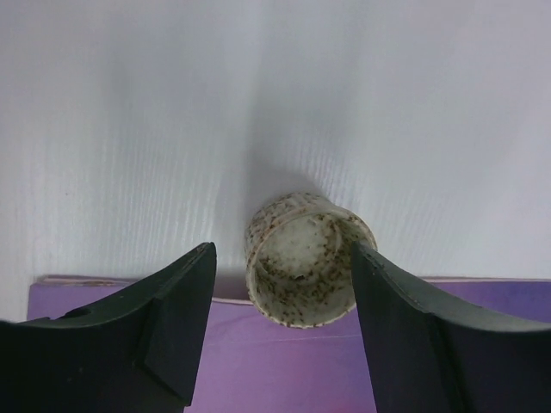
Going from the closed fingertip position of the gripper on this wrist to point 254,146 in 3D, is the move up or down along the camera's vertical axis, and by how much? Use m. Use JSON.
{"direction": "up", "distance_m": 0.052}

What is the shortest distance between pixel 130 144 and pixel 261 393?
0.632 feet

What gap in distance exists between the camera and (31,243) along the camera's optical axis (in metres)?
0.177

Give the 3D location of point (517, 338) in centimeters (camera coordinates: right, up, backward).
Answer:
(3.1, -1.7, -4.4)

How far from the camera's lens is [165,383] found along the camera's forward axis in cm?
8.9

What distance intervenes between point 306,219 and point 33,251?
15.1 centimetres

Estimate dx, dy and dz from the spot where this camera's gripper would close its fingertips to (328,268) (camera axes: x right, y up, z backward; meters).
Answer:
(0.029, -0.018, -0.058)

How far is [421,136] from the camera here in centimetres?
20.6

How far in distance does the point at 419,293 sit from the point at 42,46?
185 mm

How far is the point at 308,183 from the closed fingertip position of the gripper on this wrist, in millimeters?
62

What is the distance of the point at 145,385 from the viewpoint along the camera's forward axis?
0.077 metres

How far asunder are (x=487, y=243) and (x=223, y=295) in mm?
192

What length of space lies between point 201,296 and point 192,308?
0.011 meters

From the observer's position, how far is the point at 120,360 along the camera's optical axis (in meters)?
0.065

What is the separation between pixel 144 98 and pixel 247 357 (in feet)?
0.575

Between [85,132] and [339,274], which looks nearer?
[85,132]

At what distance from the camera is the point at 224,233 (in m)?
0.198

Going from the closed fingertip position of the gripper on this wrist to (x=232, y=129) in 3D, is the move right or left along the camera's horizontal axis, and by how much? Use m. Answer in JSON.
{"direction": "left", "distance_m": 0.027}

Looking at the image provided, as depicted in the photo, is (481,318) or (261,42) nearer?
(481,318)

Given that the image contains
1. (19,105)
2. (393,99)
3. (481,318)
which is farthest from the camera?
(393,99)

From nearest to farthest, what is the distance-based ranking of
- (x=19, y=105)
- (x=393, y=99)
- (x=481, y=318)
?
(x=481, y=318) < (x=19, y=105) < (x=393, y=99)

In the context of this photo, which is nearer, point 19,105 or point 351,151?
point 19,105

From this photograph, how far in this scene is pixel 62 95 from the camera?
0.159 metres

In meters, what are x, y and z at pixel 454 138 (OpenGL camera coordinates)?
(0.110, 0.044, -0.211)

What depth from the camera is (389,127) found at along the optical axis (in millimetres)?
199

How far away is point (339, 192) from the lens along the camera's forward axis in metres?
0.206

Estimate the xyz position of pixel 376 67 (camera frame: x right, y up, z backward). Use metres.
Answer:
(0.054, 0.078, -0.187)
